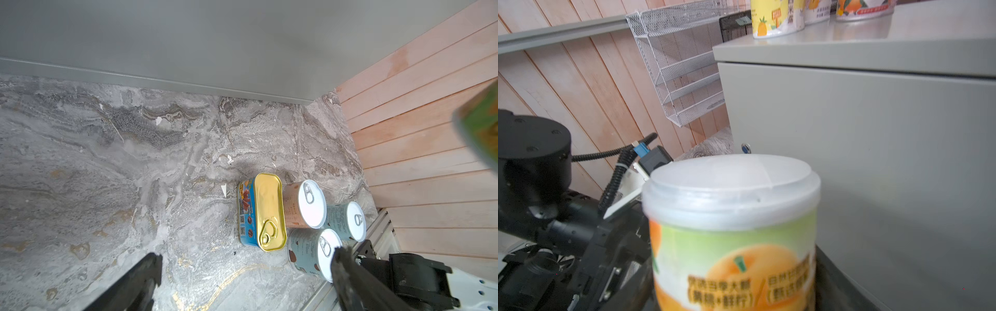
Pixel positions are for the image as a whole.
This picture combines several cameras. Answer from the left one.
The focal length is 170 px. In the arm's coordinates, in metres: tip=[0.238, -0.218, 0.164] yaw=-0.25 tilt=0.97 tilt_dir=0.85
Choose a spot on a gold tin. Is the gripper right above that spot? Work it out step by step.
Gold tin: pixel (269, 213)
Spot straight below the gripper: (172, 245)
Offset right in the image: about 0.117 m
Offset up in the image: about 0.036 m
Image right, in the arm's axes = (cos(yaw), sin(yaw)) = (cos(-0.25), sin(-0.25)) = (0.969, -0.247)
Image up, in the arm's axes = (-sin(yaw), cos(yaw)) = (0.247, 0.969)
Move = offset right * image right + offset up * image up = 0.117 * (0.969, -0.247) + 0.036 * (0.247, 0.969) = (0.122, 0.006) m
Goal = tip + move = (0.238, -0.218) + (0.122, 0.006) = (0.360, -0.212) m
Distance to move = sqrt(0.122^2 + 0.006^2) = 0.122 m
Lined up (within 0.02 m)? 0.122 >= 0.02, so no
